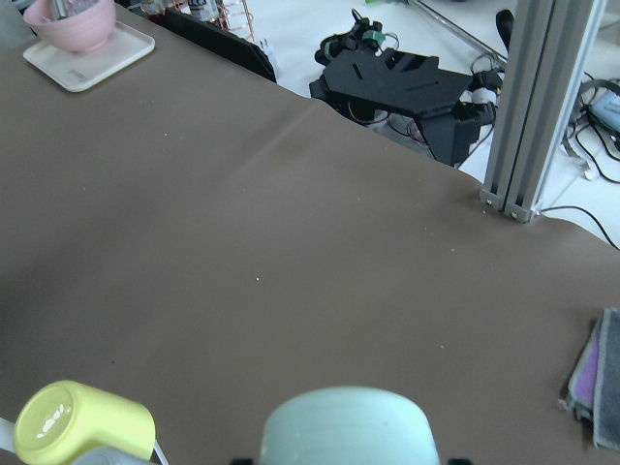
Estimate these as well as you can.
Give me the range from the camera to the surface at <594, 109>. [cm] Just the number.
74.8
Say how far the surface at <452, 121> is from the surface at <594, 109>. [cm] Just the number.
27.5
Calculate the distance from the surface at <409, 279> to the surface at <376, 16>. [cm] Just the number.
84.2
The surface at <275, 246> and the surface at <562, 116>: distance, in cm? Just the number.
35.3
How much more distant than the surface at <216, 390> is the surface at <376, 16>, in cm? Just the number.
64.4
Range to the surface at <409, 279>, in cm? Just the number.
52.2
I need to know which of the surface at <562, 116> and the surface at <452, 121> is farther from the camera.
surface at <452, 121>
